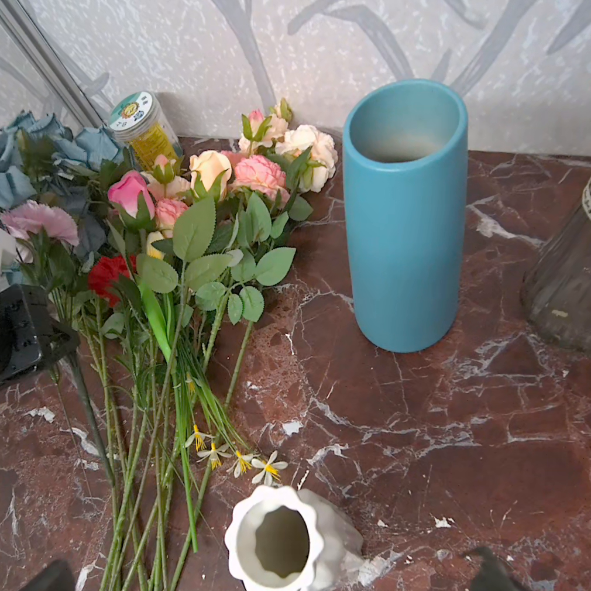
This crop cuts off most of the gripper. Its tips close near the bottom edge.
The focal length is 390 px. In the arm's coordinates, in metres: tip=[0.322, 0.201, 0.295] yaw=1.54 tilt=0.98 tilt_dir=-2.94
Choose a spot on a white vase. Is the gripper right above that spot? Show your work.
White vase: pixel (329, 570)
Spot straight below the gripper: (378, 574)
Offset right in the picture ~ -0.010 m
Offset up in the picture ~ 0.003 m
Picture right, in the arm's axes = (cos(yaw), sin(yaw)) = (cos(1.54), sin(1.54)) = (0.031, 1.000)
Picture up, in the arm's axes = (-sin(yaw), cos(yaw)) = (-1.000, 0.031)
Move = offset right * picture right + offset up * picture up = -0.010 * (0.031, 1.000) + 0.003 * (-1.000, 0.031) = (-0.003, -0.010) m
Target = tip + move = (0.322, 0.201) + (-0.003, -0.010) = (0.319, 0.191) m
Distance to move = sqrt((-0.003)**2 + (-0.010)**2) = 0.010 m
Lined up (within 0.02 m)? 0.010 < 0.02, so yes
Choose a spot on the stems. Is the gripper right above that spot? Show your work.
Stems: pixel (140, 424)
Spot straight below the gripper: (378, 574)
Offset right in the picture ~ -0.261 m
Offset up in the picture ~ 0.145 m
Picture right, in the arm's axes = (cos(yaw), sin(yaw)) = (cos(1.54), sin(1.54)) = (0.031, 1.000)
Picture up, in the arm's axes = (-sin(yaw), cos(yaw)) = (-1.000, 0.031)
Move = offset right * picture right + offset up * picture up = -0.261 * (0.031, 1.000) + 0.145 * (-1.000, 0.031) = (-0.153, -0.257) m
Target = tip + move = (0.322, 0.201) + (-0.153, -0.257) = (0.169, -0.056) m
Distance to move = sqrt((-0.153)**2 + (-0.257)**2) = 0.299 m
Lined up (within 0.02 m)? 0.299 >= 0.02, so no
